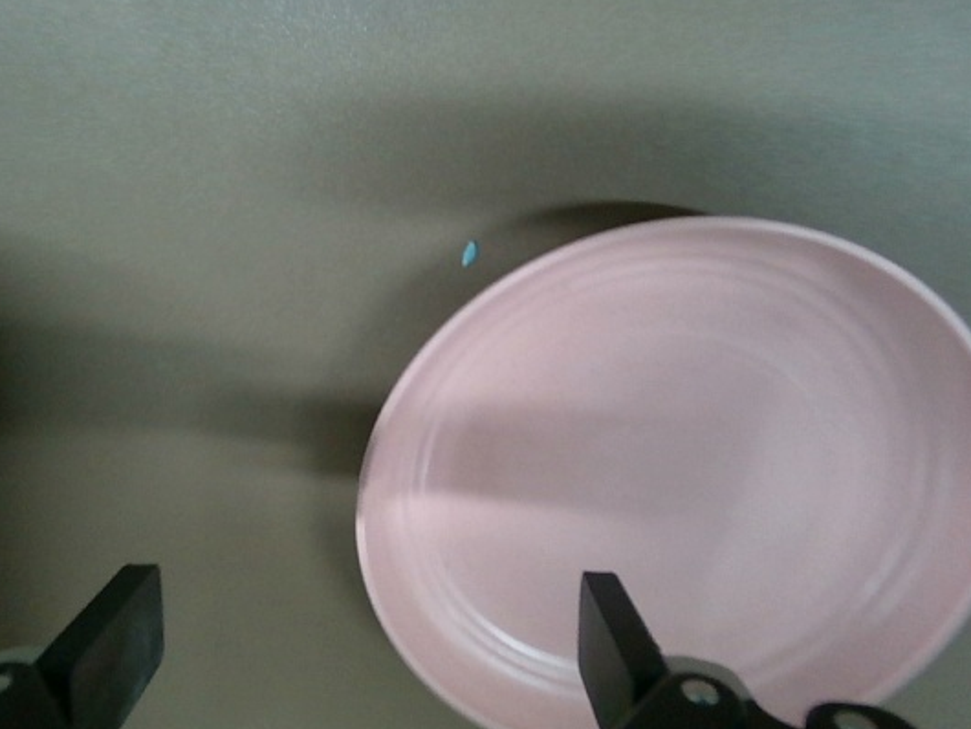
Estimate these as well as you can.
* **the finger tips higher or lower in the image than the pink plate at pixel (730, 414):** lower
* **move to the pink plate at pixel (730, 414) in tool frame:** right by 11.3 centimetres, up by 3.2 centimetres, forward by 7.1 centimetres
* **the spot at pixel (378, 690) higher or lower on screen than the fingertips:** lower
